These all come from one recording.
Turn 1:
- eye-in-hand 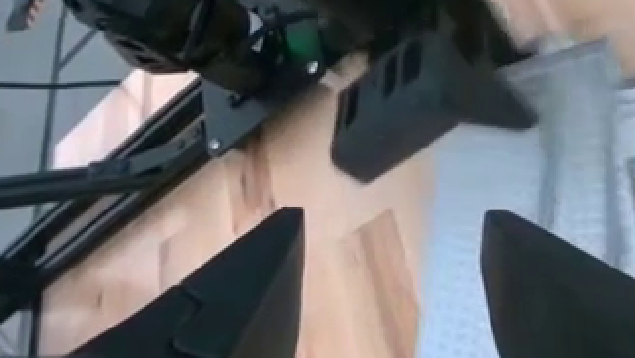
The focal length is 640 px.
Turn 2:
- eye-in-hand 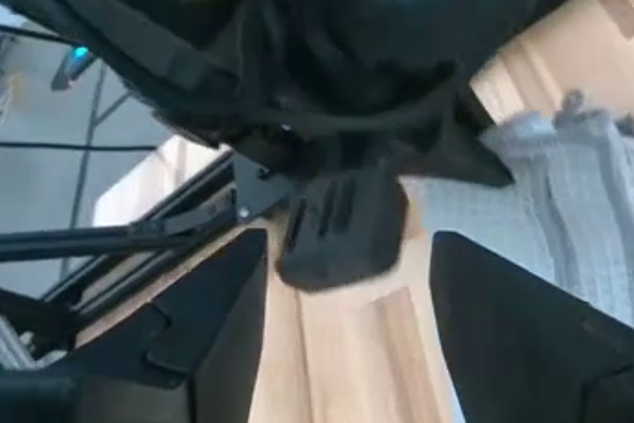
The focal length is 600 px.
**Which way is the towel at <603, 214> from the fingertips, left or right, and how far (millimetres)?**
Right 139 mm

